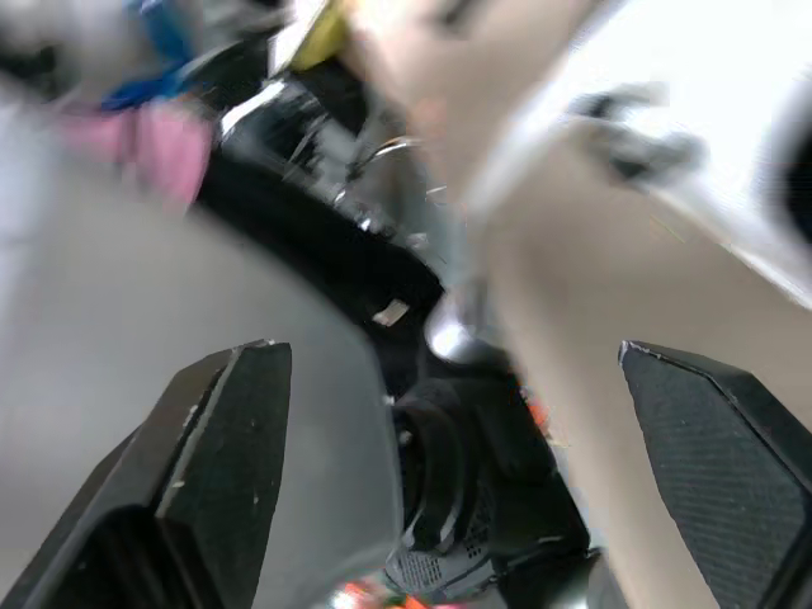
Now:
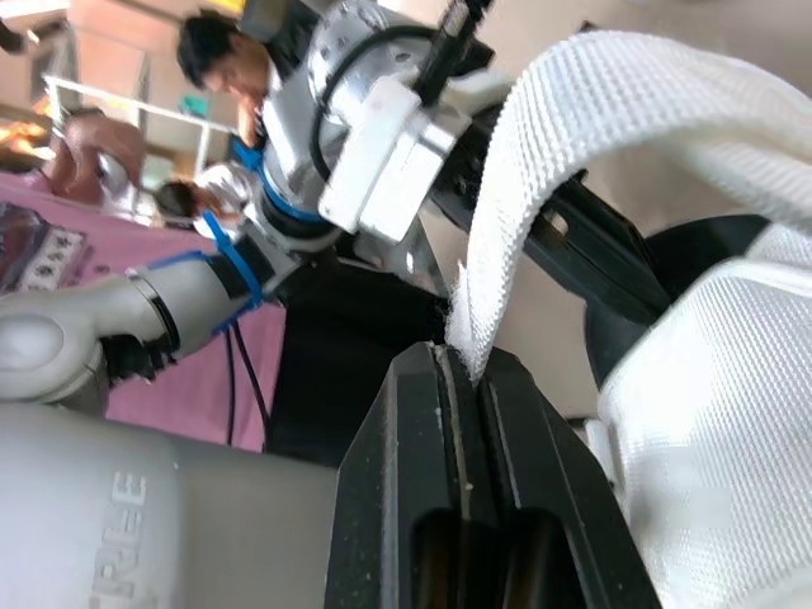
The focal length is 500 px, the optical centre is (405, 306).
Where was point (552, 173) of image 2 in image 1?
moved
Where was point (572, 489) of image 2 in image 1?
on the gripper
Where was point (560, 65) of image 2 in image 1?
moved
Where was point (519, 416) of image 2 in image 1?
on the gripper
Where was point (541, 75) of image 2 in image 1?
moved
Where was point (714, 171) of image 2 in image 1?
moved
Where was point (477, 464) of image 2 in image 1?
on the gripper
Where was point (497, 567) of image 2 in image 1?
on the gripper
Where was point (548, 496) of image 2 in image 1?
on the gripper
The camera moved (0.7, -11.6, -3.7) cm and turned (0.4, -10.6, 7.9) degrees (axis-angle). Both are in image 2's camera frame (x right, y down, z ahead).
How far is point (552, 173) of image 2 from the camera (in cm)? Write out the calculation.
Match in image 1: it moved, so can't triangulate
Estimated depth: about 6.3 cm
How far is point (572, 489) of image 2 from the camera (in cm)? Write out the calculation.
Match in image 1: it moves with the camera, so can't triangulate
Estimated depth: about 6.0 cm
